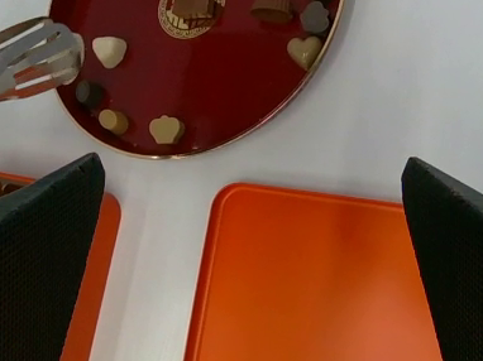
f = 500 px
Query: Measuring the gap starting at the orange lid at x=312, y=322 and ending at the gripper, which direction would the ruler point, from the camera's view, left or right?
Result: left
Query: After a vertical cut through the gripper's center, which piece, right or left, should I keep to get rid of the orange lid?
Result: left
